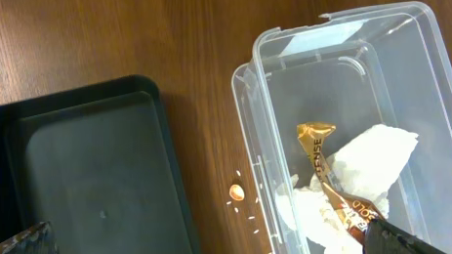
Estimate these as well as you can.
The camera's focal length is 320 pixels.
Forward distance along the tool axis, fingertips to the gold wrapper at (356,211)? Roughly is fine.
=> about 19 centimeters
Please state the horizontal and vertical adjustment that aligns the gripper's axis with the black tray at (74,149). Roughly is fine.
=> left by 16 centimeters and down by 11 centimeters
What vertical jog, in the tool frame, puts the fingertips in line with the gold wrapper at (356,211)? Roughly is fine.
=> down by 16 centimeters
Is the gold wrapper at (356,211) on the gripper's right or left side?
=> right
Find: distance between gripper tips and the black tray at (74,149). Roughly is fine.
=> about 30 centimeters
